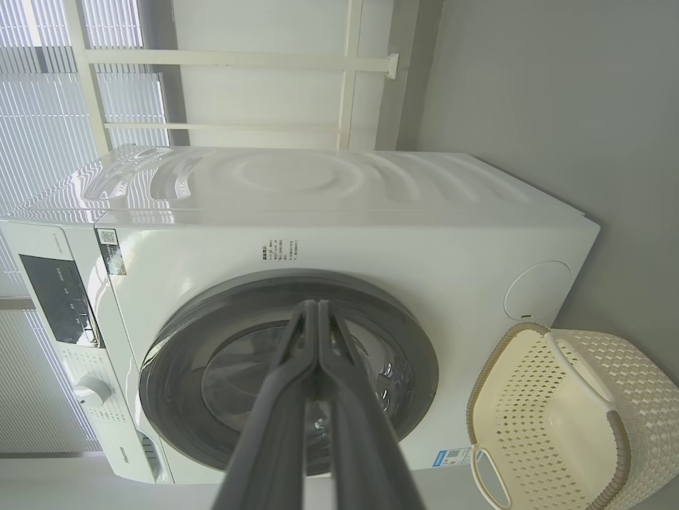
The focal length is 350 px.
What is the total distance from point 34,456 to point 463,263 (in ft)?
9.83

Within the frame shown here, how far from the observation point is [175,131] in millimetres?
1301

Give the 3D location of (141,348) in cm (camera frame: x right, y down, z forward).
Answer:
(-30.2, 14.2, 49.4)

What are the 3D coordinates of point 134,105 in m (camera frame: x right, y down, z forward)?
(-0.748, -0.548, 1.240)

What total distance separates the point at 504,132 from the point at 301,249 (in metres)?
0.57

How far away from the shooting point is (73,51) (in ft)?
3.54

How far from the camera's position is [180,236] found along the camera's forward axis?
1.395 ft

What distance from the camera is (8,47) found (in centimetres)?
115.1

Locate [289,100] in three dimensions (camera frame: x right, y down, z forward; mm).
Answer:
(-188, -570, 1318)

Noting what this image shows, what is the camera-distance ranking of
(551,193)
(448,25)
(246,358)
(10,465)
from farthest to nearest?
(10,465) → (448,25) → (551,193) → (246,358)

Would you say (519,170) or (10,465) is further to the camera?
(10,465)

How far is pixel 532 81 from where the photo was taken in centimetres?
71.0

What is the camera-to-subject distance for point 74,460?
202.2 centimetres

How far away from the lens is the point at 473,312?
558 millimetres

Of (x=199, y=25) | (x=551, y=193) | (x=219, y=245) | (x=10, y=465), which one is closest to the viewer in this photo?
(x=219, y=245)

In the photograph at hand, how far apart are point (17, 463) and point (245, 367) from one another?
268.1 centimetres

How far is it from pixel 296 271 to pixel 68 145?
1.41 meters

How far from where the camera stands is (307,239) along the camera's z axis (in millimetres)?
456

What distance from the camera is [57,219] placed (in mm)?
404

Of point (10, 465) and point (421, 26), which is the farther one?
point (10, 465)

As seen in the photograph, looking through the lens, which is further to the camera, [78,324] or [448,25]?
[448,25]

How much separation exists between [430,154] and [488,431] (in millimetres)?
660

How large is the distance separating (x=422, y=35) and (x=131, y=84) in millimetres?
989
